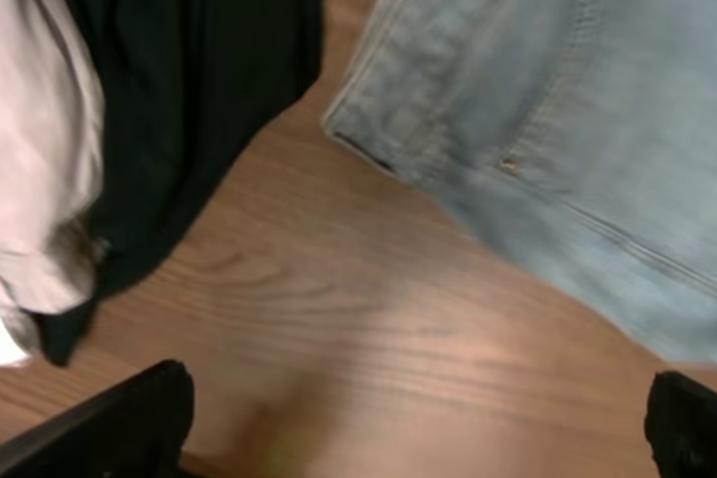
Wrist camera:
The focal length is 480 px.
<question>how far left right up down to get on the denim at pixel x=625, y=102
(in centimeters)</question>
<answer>Aligning the claw with the denim at pixel x=625, y=102 in the gripper's frame takes 10.5 centimetres to the right and 1.9 centimetres up.</answer>
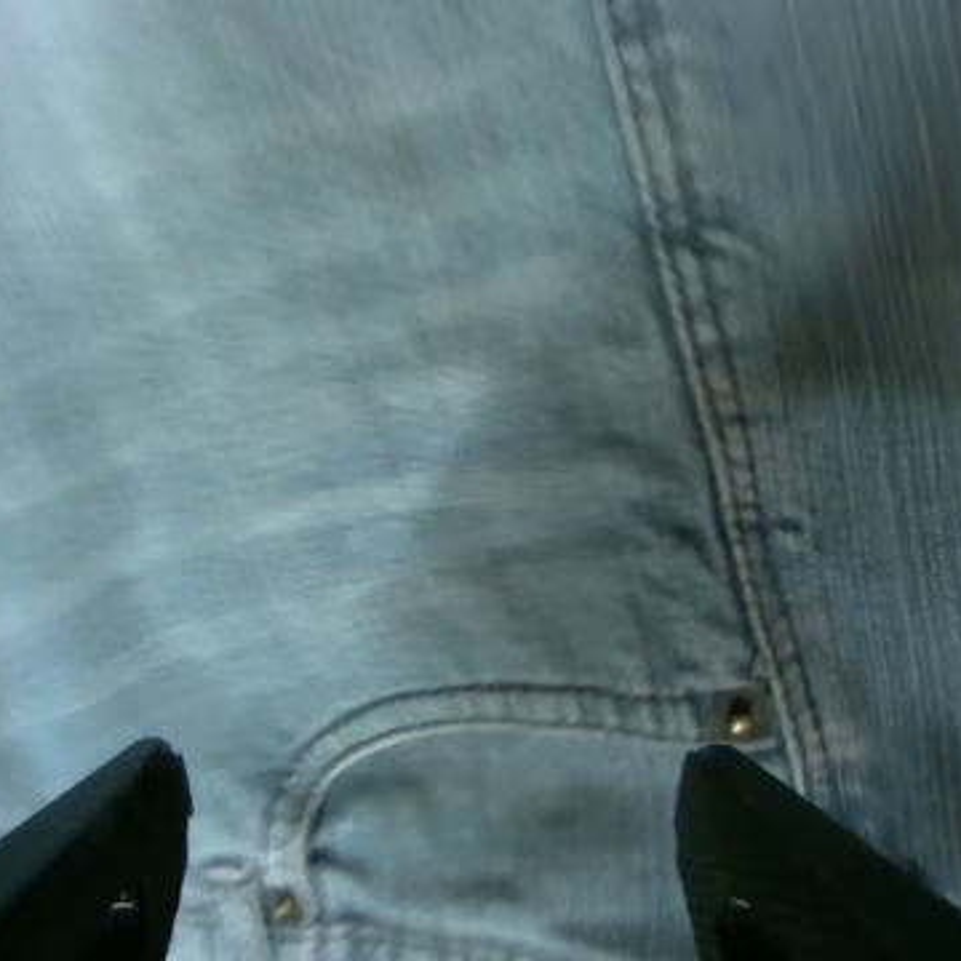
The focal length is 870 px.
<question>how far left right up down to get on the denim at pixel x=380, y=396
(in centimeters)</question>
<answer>Aligning the claw with the denim at pixel x=380, y=396 in the gripper's frame takes 0.9 centimetres to the left and 2.2 centimetres up.</answer>
